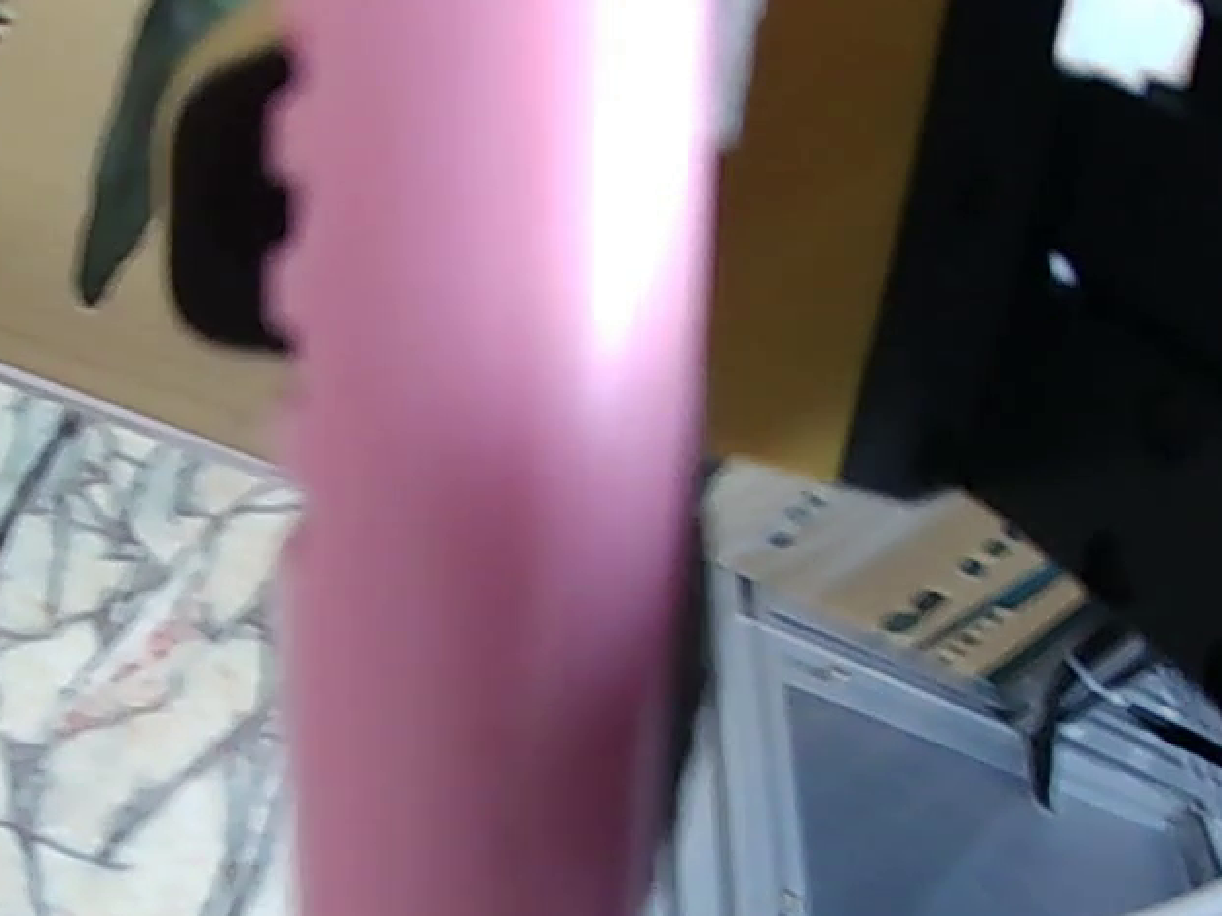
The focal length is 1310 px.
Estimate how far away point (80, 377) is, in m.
0.592
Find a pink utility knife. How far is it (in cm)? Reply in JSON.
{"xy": [490, 147], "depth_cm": 3.4}
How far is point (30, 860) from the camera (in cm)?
41.4
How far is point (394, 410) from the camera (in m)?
0.036
